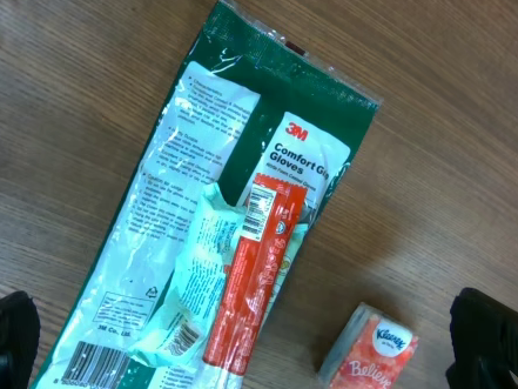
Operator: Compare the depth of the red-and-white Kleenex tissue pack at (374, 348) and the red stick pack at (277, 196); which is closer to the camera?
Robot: the red stick pack
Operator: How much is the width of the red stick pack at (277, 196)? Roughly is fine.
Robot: 0.03 meters
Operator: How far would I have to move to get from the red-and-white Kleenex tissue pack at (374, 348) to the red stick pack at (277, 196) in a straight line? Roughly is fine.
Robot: 0.16 meters
